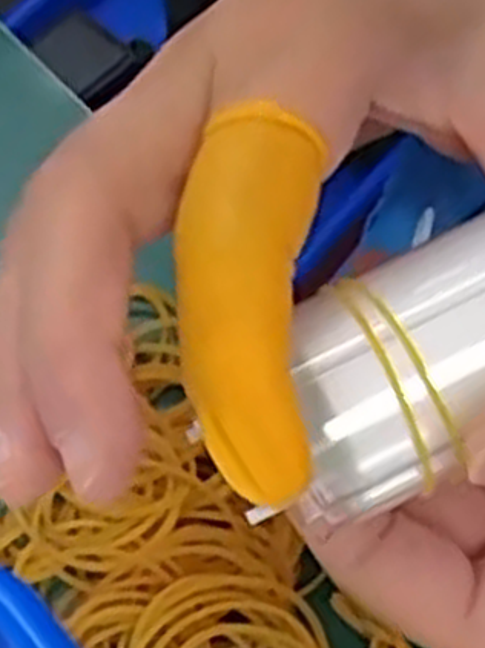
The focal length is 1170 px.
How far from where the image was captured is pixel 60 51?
68.9cm

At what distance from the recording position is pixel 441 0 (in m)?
0.219

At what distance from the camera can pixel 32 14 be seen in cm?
74.1

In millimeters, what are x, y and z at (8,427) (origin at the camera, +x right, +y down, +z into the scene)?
(-38, 17, 191)

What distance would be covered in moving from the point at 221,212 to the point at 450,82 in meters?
0.057

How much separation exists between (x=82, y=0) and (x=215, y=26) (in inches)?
22.55

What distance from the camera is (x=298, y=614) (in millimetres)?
284

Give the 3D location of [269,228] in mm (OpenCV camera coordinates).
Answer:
(4, -15, 185)

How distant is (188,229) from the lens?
0.189 metres

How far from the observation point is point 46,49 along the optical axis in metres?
0.682

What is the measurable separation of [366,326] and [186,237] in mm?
33

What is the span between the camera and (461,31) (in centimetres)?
21.9

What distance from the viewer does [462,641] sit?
218 mm

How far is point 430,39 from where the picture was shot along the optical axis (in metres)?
0.216

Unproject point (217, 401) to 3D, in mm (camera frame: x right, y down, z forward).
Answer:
(-4, 12, 181)

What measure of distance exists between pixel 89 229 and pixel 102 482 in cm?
3.8
